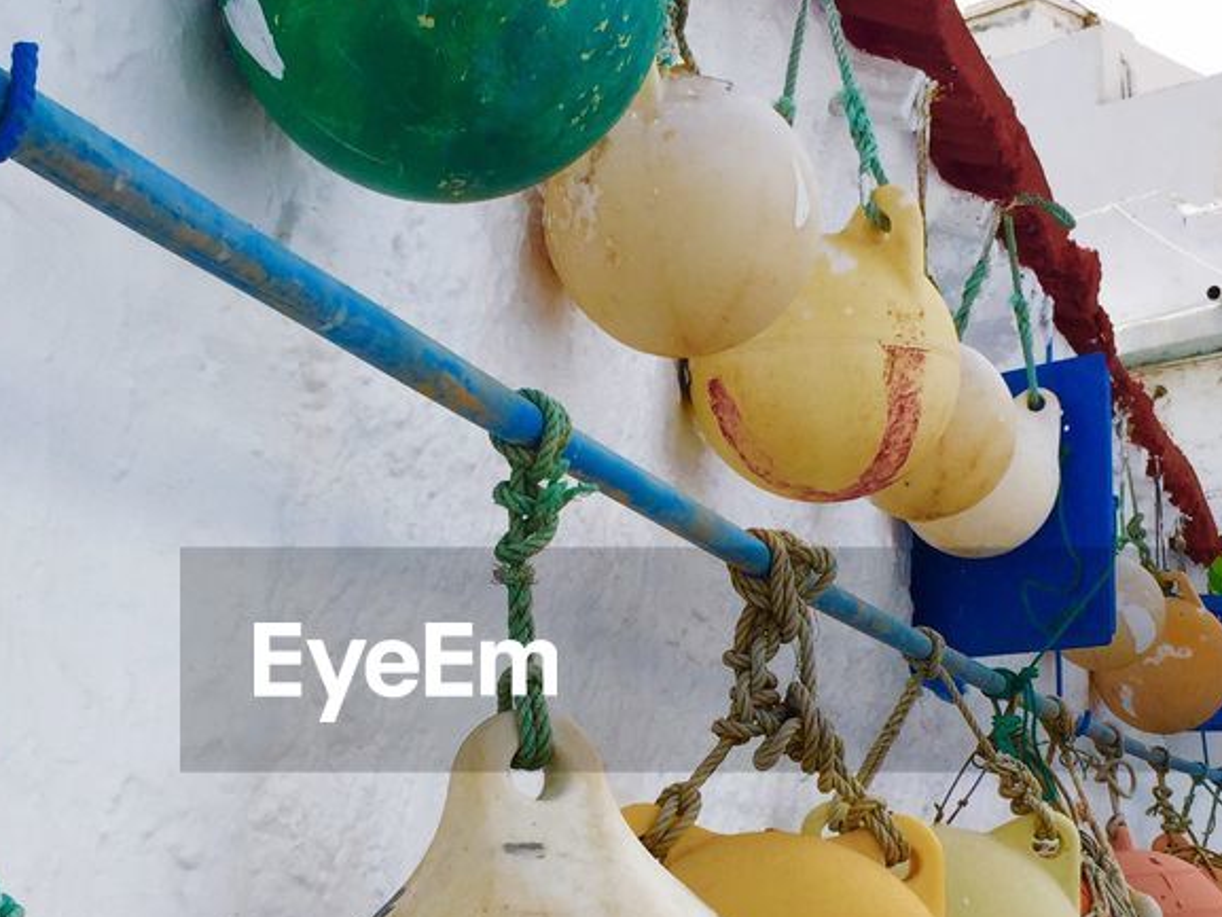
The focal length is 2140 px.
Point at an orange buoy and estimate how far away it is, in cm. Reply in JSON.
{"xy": [839, 369], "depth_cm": 168.5}
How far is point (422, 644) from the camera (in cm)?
144.7
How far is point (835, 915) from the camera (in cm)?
138.4
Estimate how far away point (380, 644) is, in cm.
140.8
